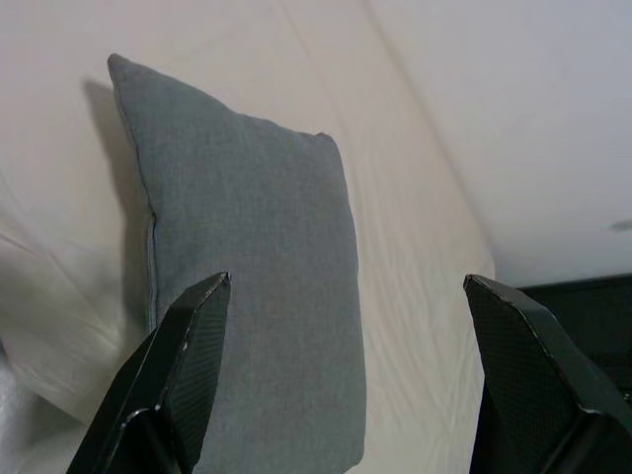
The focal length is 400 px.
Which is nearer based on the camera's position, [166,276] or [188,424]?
[188,424]

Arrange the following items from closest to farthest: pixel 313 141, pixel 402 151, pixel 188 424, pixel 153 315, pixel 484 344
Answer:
pixel 188 424 < pixel 484 344 < pixel 153 315 < pixel 313 141 < pixel 402 151

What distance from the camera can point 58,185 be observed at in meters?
0.288

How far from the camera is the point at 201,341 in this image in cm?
8.6

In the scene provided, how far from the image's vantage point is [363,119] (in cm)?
65.3

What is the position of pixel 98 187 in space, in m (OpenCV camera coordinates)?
(-0.166, -0.033, 0.306)

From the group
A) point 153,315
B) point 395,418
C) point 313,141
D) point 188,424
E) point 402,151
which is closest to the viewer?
point 188,424

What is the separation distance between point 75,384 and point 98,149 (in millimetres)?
197

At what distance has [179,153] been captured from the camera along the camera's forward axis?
27.3 cm

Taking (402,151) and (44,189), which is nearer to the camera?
(44,189)

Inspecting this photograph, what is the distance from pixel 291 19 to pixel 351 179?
0.240 m

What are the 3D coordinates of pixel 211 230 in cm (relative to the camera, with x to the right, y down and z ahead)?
(-7.1, 0.0, 27.7)

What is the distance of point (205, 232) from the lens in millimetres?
274

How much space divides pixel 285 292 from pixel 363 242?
0.287 meters

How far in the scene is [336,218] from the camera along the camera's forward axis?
14.40 inches

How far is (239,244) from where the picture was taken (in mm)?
289

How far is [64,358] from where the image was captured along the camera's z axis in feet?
1.045

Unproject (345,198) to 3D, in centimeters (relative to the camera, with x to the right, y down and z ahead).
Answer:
(2.9, -3.0, 38.7)

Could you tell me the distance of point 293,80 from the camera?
1.730ft

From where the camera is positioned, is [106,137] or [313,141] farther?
[313,141]

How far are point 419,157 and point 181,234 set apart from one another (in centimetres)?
59.4

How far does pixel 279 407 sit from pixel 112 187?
21.2 cm

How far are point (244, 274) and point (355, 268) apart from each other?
0.126 metres
